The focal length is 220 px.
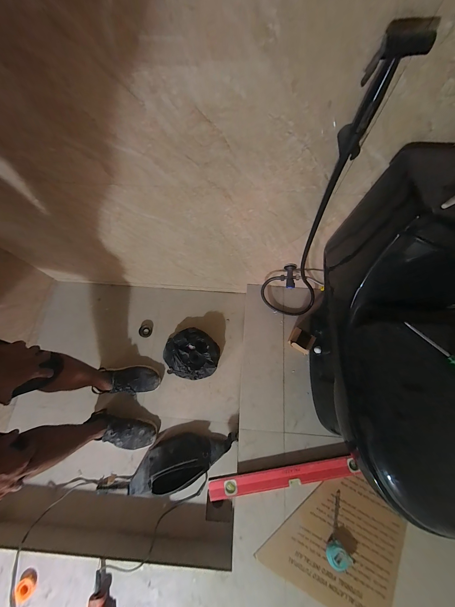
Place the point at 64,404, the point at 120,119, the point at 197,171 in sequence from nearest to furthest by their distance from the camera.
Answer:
the point at 120,119 → the point at 197,171 → the point at 64,404

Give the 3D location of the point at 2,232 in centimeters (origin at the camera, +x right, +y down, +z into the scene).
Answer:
(-79.7, -25.1, 76.9)

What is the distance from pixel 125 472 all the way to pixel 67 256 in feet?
2.968

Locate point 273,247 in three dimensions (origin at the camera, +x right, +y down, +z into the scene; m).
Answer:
(0.155, -0.187, 0.731)

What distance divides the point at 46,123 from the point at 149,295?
0.744m

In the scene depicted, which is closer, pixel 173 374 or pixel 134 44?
pixel 134 44

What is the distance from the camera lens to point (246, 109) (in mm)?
365

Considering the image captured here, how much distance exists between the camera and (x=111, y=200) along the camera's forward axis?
58.1 cm

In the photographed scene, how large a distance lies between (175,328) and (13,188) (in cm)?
71.8

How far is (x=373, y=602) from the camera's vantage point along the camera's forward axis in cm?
64.3

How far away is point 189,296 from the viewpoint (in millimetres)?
1108

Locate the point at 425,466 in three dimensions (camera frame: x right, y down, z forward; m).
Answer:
(0.428, 0.352, 0.470)

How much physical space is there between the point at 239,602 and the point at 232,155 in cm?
124.8

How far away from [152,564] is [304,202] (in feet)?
3.875

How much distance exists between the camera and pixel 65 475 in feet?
2.876

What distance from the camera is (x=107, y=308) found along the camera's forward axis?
1085mm

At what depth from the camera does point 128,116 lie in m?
0.388

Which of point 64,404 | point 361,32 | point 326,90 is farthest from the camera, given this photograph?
point 64,404

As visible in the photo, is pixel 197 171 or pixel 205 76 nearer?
pixel 205 76

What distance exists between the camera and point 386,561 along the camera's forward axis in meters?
0.693

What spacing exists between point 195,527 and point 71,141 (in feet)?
4.064

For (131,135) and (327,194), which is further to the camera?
(327,194)

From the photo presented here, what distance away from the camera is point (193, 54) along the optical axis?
12.16 inches
